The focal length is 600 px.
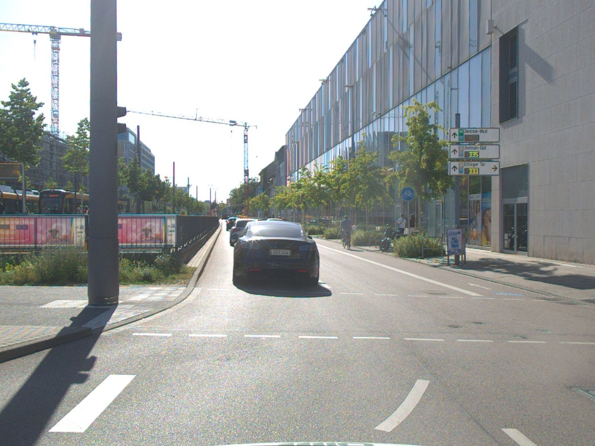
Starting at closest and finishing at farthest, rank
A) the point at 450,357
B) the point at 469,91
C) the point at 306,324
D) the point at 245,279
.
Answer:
the point at 450,357 → the point at 306,324 → the point at 245,279 → the point at 469,91

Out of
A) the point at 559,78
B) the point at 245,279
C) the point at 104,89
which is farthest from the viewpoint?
the point at 559,78

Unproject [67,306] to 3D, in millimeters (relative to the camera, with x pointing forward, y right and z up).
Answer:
(9661, -3713, -1286)

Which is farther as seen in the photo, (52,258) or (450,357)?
(52,258)

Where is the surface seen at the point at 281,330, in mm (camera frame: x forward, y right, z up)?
(8242, -219, -1410)

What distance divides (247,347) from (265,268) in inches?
218

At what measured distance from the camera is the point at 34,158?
24531mm

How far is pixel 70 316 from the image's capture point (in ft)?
28.5

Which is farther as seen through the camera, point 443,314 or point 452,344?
point 443,314

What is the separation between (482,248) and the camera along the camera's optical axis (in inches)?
1139

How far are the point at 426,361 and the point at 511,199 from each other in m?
20.6

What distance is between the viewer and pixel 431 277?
1764 centimetres

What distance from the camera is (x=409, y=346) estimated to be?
7255 mm

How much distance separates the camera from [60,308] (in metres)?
9.56

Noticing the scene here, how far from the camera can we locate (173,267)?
15546 millimetres

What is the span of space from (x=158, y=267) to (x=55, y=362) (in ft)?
29.9

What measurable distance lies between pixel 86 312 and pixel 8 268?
6.31m

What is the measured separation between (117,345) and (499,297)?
29.6 feet

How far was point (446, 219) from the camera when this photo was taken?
1334 inches

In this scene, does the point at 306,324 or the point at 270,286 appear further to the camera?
the point at 270,286

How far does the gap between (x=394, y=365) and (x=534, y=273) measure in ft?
43.5

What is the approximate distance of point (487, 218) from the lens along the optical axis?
93.0 ft

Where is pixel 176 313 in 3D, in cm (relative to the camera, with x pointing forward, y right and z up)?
(926, -186, -134)
